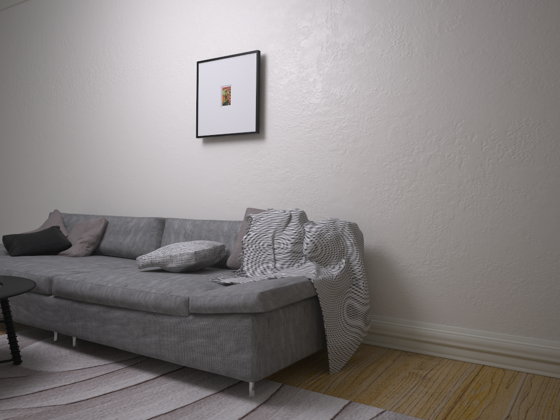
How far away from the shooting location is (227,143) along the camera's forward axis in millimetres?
3584

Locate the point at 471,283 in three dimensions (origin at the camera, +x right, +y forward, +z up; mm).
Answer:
(946, 2668, -402)

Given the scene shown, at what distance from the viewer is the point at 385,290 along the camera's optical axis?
9.62ft

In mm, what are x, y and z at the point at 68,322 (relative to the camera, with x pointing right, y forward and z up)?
(-1288, 2706, -625)

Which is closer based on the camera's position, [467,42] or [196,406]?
[196,406]

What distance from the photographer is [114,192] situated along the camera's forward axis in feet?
14.0

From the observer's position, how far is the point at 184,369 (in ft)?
8.10

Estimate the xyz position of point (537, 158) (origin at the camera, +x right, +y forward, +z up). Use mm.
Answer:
(1223, 2490, 268)

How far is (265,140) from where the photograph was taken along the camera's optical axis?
340cm

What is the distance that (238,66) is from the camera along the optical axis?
3.44 meters

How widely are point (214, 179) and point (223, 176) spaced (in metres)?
0.09

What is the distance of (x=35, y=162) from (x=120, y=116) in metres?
1.36

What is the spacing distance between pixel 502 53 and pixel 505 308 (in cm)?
136

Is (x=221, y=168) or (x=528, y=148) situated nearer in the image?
(x=528, y=148)

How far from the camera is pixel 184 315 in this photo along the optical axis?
2233mm

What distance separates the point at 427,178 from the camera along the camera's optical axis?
2793mm

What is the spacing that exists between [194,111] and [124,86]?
2.88ft

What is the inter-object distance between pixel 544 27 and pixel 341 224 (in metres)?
1.46

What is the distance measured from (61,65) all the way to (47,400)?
3.63 meters

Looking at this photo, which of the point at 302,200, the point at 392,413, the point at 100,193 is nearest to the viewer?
the point at 392,413

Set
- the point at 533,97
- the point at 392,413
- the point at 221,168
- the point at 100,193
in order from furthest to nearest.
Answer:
1. the point at 100,193
2. the point at 221,168
3. the point at 533,97
4. the point at 392,413

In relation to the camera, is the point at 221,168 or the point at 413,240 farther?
the point at 221,168

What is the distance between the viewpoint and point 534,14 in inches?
98.1
